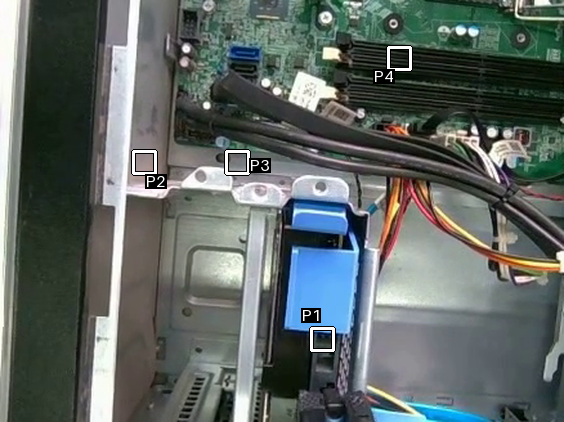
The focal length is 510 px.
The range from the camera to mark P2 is 251mm.
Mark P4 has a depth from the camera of 284mm.
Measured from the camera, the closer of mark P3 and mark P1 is mark P1.
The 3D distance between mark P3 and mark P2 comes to 64mm.
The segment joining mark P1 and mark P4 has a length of 184mm.
